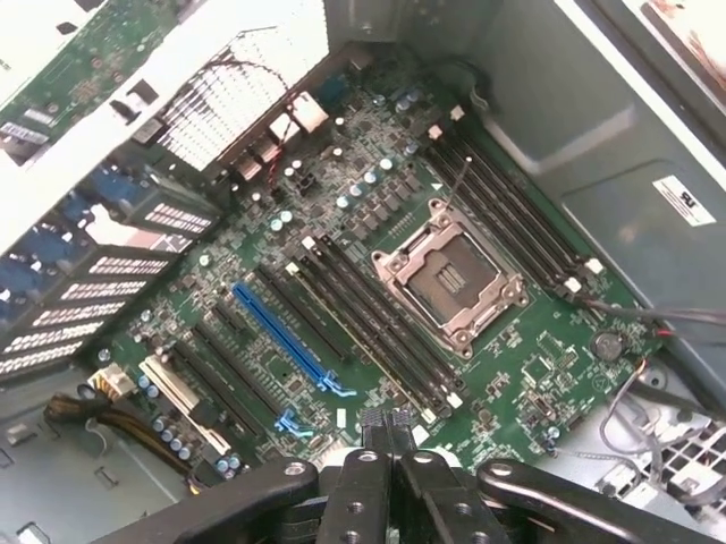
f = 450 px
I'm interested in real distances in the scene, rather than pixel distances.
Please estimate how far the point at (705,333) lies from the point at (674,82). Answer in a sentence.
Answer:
The real-world distance between the point at (705,333) and the point at (674,82) is approximately 193 mm.
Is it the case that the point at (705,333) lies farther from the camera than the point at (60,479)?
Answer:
Yep.
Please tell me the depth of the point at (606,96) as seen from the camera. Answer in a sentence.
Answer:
From the lens, the point at (606,96) is about 207 mm away.
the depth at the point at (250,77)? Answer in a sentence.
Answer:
In this image, the depth of the point at (250,77) is roughly 236 mm.
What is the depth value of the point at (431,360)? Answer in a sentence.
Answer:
Seen from the camera, the point at (431,360) lies at a depth of 322 mm.
